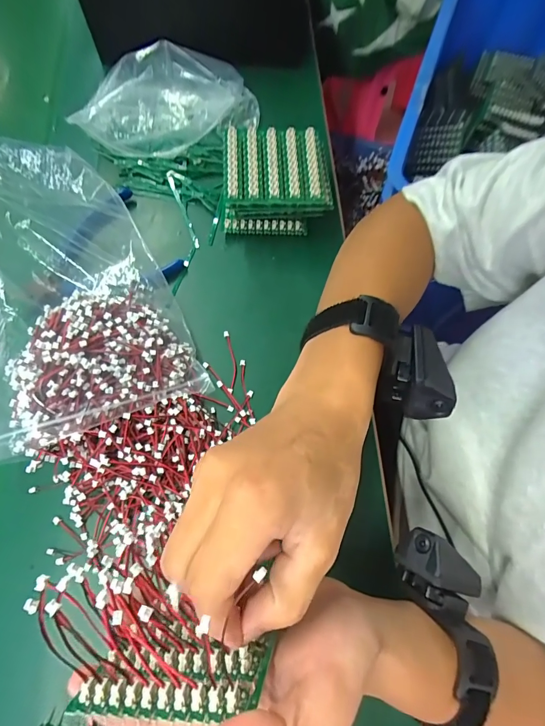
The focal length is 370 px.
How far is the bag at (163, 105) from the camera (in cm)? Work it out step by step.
Edge pixels: (82, 130), (236, 70)
True span ~ 16.4 cm
Span in the image = sqrt((236 - 82)**2 + (130 - 70)**2) = 165 px
Depth = focal length * true span / span in the image = 370 * 16.4 / 165 = 36.8 cm
